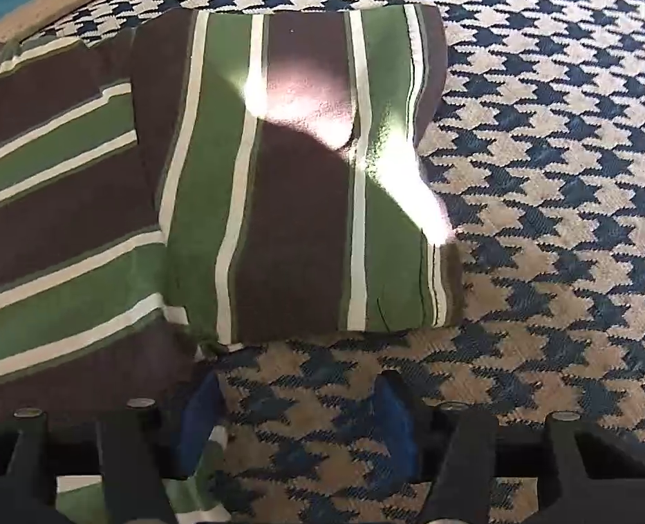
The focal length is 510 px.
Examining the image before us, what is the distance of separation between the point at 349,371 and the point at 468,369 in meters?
0.040

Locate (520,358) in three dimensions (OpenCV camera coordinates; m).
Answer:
(0.068, 0.033, 0.165)

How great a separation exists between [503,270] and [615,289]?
45 millimetres

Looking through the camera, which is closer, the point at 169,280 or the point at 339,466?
the point at 339,466

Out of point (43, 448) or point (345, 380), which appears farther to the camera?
point (345, 380)

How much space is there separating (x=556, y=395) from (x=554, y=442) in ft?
0.300

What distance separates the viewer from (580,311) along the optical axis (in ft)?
0.551

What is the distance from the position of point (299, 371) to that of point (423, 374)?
0.042 metres

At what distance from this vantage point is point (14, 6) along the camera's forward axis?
0.925 feet

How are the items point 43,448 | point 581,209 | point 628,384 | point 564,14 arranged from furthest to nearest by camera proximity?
1. point 564,14
2. point 581,209
3. point 628,384
4. point 43,448

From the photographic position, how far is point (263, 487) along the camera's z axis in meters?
0.156

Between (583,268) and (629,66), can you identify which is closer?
(583,268)

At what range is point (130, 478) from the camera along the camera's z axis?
2.63 inches

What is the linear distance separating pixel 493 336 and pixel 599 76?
0.462 ft

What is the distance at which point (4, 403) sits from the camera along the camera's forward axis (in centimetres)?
17.3

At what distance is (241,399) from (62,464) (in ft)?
0.307

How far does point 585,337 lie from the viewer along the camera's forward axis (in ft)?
0.538

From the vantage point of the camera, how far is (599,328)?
0.539ft

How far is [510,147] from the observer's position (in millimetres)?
199

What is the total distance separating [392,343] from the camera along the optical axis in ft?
0.567

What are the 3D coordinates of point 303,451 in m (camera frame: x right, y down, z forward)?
(-0.006, 0.062, 0.160)

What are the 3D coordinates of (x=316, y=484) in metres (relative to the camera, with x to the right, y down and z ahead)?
(-0.001, 0.072, 0.155)

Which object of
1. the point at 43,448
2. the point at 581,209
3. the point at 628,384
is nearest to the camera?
the point at 43,448
